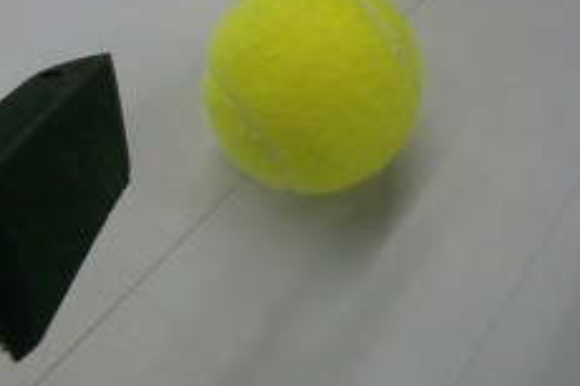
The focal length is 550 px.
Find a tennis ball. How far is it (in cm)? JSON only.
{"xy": [313, 71], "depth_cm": 13.9}
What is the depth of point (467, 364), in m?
0.155
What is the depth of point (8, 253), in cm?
6.5
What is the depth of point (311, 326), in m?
0.159
